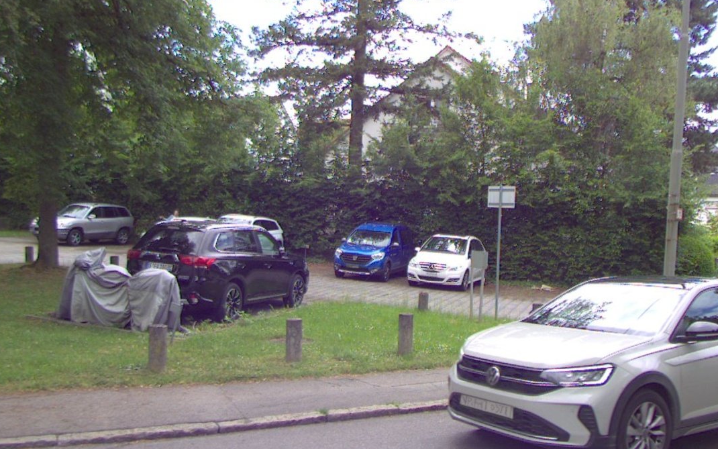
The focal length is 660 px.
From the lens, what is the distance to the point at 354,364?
8.25 metres

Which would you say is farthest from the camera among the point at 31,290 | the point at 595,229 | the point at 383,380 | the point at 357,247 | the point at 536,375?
the point at 595,229

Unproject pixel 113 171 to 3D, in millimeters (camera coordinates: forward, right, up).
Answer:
(29753, -11056, 2272)

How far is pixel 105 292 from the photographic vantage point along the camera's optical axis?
32.9 feet

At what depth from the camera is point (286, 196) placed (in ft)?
86.6

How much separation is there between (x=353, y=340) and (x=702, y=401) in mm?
5258

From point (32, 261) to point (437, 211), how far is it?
13.8 metres

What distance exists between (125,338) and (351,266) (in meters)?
11.9

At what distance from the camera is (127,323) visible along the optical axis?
9.96m

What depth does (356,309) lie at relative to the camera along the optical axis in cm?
1290

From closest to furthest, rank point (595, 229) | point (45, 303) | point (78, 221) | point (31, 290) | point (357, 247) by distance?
point (45, 303) < point (31, 290) < point (357, 247) < point (595, 229) < point (78, 221)

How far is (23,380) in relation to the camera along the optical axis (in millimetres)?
6600

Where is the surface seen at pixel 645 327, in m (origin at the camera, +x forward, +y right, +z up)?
(5.67, 2.46, -0.86)

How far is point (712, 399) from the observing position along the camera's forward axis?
18.0 feet

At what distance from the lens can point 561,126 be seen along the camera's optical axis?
23.5 m

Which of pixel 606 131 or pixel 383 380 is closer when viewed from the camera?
pixel 383 380

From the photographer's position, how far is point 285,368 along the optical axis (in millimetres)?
7831

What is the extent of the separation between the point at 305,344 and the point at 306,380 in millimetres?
1599

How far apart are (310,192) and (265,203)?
2.19 meters

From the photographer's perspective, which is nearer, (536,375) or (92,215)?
(536,375)

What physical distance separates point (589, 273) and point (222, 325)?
13.6m

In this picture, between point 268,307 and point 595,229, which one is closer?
point 268,307

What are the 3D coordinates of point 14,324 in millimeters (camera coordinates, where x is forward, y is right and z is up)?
(9496, -5020, -1397)
